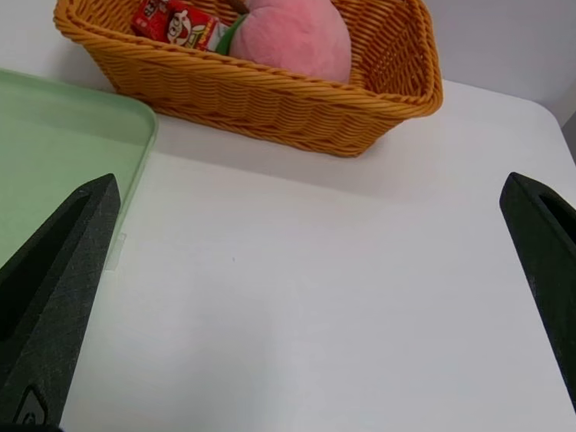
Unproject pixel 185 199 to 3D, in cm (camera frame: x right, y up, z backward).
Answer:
(-7.8, 1.2, -37.1)

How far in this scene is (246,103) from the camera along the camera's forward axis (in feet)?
1.271

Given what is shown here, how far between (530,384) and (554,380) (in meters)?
0.020

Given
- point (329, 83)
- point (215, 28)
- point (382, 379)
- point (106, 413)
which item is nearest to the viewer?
point (106, 413)

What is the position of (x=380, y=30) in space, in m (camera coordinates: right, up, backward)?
(0.090, 0.182, -0.490)

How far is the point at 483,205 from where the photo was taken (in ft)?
1.445

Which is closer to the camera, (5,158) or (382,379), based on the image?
(382,379)

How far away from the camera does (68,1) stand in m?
0.348

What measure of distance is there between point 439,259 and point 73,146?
0.970 ft

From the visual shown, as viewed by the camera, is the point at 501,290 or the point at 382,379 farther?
the point at 501,290

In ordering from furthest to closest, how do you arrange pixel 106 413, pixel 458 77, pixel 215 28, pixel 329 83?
pixel 458 77 → pixel 215 28 → pixel 329 83 → pixel 106 413

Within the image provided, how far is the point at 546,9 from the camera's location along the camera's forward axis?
499mm

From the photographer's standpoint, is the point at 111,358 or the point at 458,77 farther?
the point at 458,77

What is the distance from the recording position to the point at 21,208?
0.332 metres

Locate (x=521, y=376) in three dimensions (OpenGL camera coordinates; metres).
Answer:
(0.156, -0.107, -0.340)

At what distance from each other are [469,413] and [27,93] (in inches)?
16.01

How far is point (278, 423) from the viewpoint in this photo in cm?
28.5

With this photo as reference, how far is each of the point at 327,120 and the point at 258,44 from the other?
0.081 m

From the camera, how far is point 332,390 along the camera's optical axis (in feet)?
0.999

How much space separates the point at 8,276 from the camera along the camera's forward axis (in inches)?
3.14

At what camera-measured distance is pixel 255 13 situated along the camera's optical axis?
0.400m

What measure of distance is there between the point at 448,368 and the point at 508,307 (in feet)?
0.258

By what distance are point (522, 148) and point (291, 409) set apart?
366 millimetres
